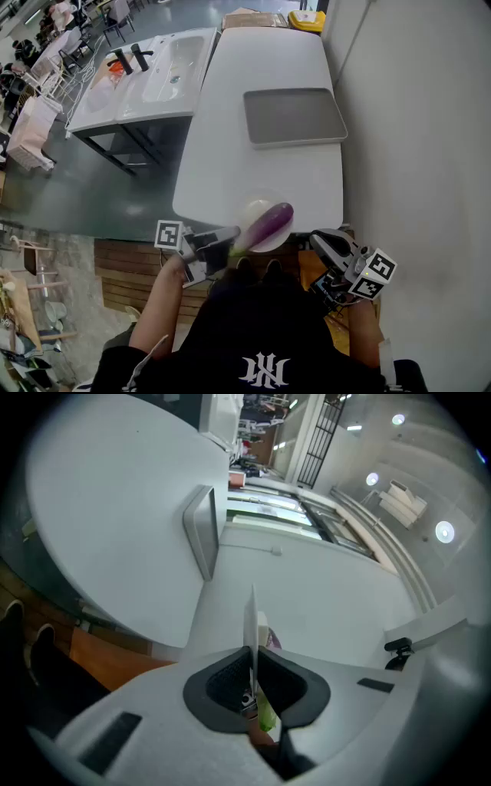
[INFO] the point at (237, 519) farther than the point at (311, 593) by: 33.6 in
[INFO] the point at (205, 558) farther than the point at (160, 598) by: 10.8 in
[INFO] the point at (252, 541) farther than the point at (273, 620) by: 12.9 in
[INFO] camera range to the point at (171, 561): 11.0 in
